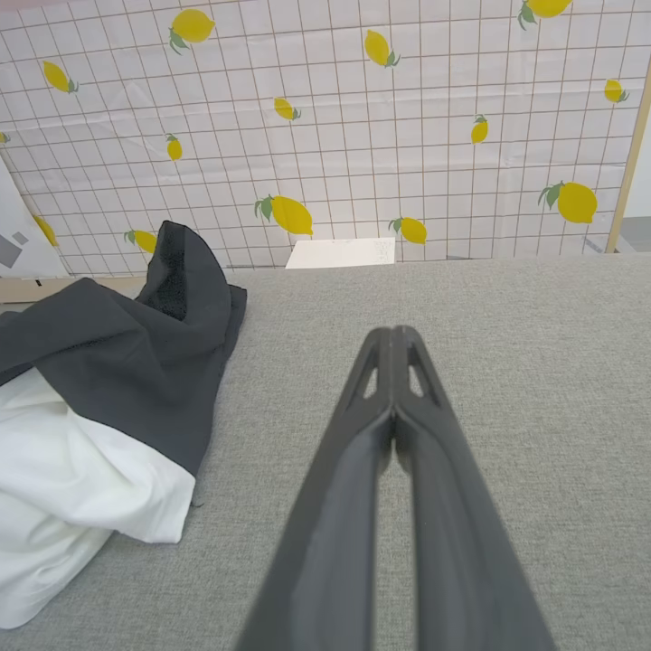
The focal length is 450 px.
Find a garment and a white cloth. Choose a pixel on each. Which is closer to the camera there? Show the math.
Garment: at (53, 403), depth ≈ 21.0 cm
White cloth: at (33, 480), depth ≈ 18.8 cm
Comparison: 18.8 < 21.0
Closer to the camera: white cloth
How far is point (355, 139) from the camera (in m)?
0.818
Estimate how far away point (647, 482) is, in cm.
22.6
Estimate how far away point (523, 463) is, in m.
0.242
